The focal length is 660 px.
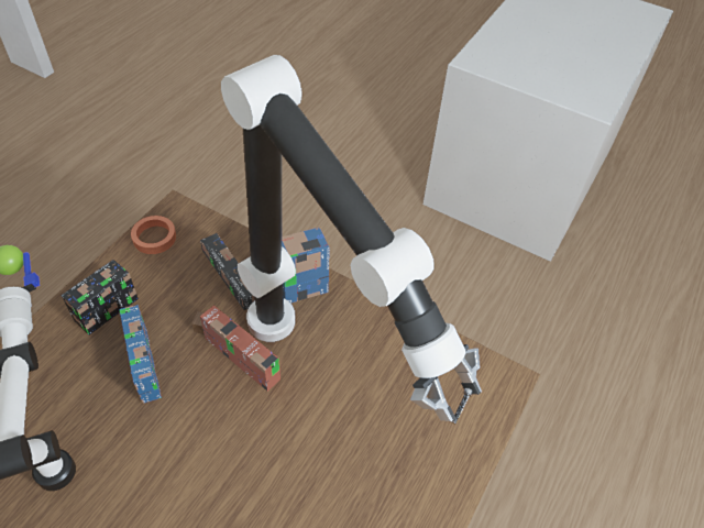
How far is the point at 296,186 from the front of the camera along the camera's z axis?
2.768 m

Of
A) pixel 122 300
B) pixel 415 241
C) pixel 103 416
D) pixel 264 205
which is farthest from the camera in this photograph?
pixel 122 300

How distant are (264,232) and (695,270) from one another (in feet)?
6.754

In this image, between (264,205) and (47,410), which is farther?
(47,410)

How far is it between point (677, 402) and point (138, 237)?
1.795 meters

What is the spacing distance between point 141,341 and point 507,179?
1548 millimetres

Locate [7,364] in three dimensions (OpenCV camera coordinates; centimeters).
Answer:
(-58.5, 17.1, 112.3)

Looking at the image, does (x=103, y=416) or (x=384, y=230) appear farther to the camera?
(x=103, y=416)

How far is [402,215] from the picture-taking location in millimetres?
2691

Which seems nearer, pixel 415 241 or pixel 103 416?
pixel 415 241

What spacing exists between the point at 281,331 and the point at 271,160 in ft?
1.587

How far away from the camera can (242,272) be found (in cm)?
128.3

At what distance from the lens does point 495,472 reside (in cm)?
203.3

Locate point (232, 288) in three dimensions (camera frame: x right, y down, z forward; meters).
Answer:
(-0.263, 0.055, 1.461)

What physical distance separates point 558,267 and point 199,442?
1.715 m

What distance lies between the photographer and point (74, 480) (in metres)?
1.211

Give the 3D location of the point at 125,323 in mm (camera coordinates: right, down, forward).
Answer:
(-450, 119, 1318)

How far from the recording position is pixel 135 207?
265.6 centimetres

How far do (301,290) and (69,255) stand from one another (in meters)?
1.406

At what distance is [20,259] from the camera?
1.302 m

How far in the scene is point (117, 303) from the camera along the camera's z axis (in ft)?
4.645

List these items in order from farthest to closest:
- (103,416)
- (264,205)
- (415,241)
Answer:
(103,416), (264,205), (415,241)

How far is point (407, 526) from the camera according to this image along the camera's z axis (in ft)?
3.886
